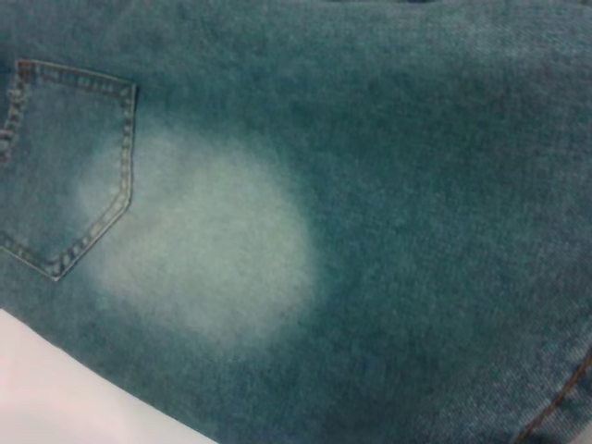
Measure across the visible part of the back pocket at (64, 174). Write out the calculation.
Real span ≈ 12.3 cm
Opposite edges: (60, 277), (70, 66)
Apparent span = √((70 − 60)² + (277 − 66)²) = 211 px
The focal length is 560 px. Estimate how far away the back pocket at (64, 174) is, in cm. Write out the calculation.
Depth = focal length × real span ÷ apparent span = 560 × 12.3 ÷ 211 = 32.6 cm
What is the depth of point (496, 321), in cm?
19.2
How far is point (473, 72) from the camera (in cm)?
19.2
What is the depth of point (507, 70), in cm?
18.6
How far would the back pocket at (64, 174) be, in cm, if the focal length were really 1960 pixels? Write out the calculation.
Depth = focal length × real span ÷ apparent span = 1960 × 12.3 ÷ 211 = 114.3 cm
